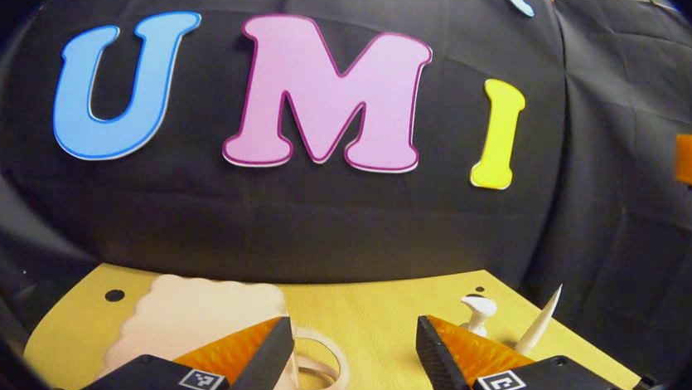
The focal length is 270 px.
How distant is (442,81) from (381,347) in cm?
61.3

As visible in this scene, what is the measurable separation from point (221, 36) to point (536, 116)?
79.8 centimetres

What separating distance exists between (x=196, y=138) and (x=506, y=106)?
692mm

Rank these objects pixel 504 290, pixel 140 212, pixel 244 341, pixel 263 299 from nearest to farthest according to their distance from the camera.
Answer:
pixel 244 341, pixel 263 299, pixel 140 212, pixel 504 290

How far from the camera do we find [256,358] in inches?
3.62

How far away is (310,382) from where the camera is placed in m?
0.311

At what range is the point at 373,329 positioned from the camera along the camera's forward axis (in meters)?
0.451

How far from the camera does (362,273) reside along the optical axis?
59.3 centimetres

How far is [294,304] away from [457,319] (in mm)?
349

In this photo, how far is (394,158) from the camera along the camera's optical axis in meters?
0.517

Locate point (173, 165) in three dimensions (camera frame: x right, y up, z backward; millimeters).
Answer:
(-326, 64, -429)

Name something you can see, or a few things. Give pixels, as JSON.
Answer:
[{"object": "suitcase", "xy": [192, 319]}]

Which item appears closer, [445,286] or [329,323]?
[329,323]

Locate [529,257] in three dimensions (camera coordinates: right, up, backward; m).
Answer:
(0.595, -0.232, -0.708)

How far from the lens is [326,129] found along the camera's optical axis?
0.473 metres

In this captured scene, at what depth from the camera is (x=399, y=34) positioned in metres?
0.444

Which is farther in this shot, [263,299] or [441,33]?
[441,33]

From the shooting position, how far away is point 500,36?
0.509 meters
